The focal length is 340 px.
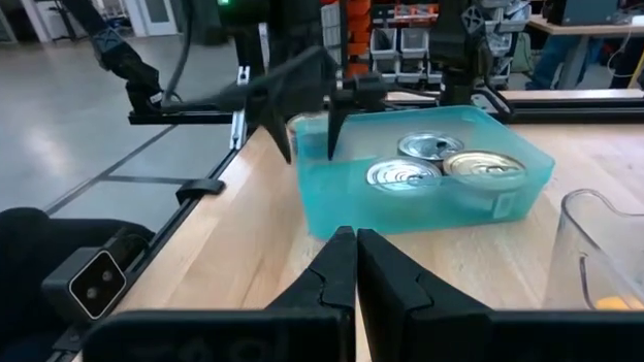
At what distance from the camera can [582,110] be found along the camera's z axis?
555 mm

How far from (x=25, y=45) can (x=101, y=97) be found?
2.909m

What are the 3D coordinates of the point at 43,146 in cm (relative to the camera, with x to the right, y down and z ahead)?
(-221.5, -27.1, 265.3)

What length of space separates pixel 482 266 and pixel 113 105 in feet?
13.112

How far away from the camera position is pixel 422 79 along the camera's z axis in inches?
78.68

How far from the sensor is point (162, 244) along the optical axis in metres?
0.356

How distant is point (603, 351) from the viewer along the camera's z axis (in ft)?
0.120

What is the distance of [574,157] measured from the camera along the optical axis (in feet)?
1.497

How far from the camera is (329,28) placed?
7.527ft

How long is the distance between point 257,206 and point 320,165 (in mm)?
100

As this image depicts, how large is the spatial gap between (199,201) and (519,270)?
1.173ft

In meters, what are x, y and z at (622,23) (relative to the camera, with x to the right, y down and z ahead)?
(1.464, -0.768, 1.637)

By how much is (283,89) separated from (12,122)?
163.01 inches

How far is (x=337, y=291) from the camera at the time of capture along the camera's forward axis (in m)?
0.064

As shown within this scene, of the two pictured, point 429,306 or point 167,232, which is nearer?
point 429,306

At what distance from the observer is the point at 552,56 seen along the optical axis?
6.876ft

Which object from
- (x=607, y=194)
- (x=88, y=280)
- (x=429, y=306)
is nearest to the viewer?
(x=429, y=306)

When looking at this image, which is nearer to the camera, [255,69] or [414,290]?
[414,290]

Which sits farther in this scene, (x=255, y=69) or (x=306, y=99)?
(x=255, y=69)

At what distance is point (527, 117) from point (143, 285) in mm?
600

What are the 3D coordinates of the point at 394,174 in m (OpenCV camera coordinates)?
(0.081, -0.007, 0.376)

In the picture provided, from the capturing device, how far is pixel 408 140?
17.15 inches

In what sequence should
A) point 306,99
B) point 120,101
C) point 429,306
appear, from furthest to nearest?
point 120,101 → point 306,99 → point 429,306
